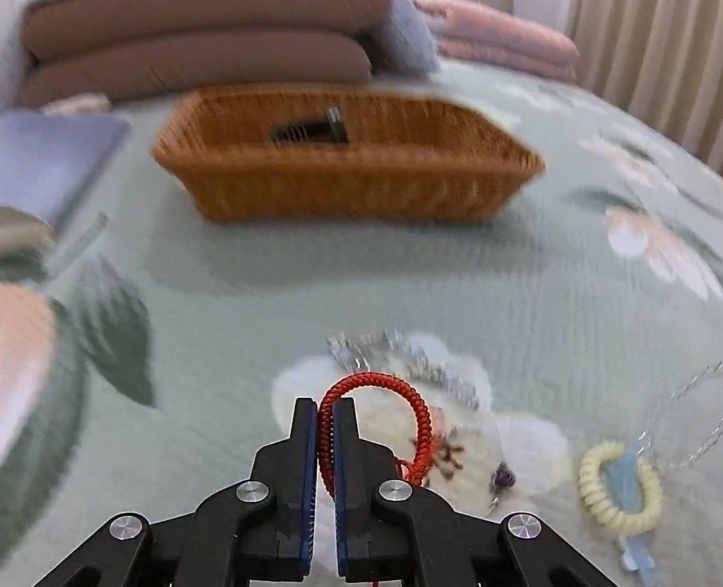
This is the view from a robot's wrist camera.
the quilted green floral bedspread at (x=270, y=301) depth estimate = 0.228 meters
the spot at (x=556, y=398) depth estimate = 0.200 meters
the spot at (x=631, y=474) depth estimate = 0.156 meters
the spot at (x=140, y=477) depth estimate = 0.141 meters
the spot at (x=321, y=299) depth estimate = 0.234 meters
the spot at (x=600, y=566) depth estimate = 0.128 meters
